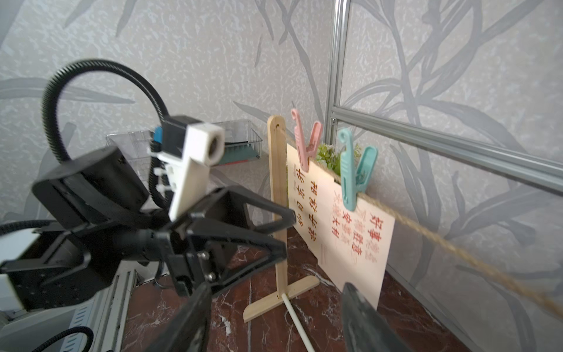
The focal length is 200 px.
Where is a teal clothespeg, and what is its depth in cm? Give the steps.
Position in the image: (354, 179)
Opposite edges: (340, 170), (372, 168)
Size in pixels = √((372 - 340)² + (170 - 168)²) = 32 px
Physical size ≈ 3.0 cm
Distance = focal length × physical size / size in pixels = 200 × 3.0 / 32 = 18.8 cm
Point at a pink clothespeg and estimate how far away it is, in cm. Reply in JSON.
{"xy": [305, 152], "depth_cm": 23.7}
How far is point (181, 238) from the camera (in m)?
0.17
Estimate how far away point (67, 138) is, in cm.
43.9
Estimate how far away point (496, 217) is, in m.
0.38
